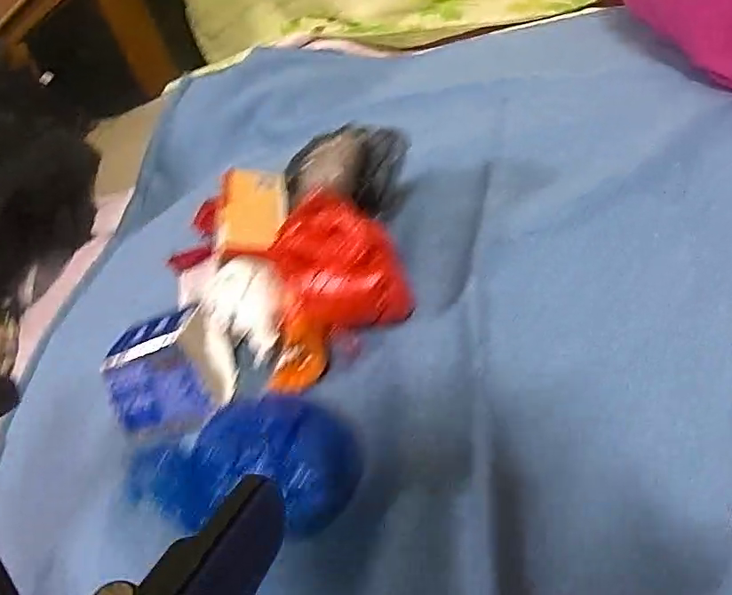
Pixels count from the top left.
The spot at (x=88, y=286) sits 0.602m from the camera.
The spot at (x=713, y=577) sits 0.145m from the camera.
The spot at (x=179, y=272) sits 0.454m from the camera.
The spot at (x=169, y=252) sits 0.545m from the camera.
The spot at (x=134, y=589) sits 0.074m from the camera.
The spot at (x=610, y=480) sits 0.189m from the camera.
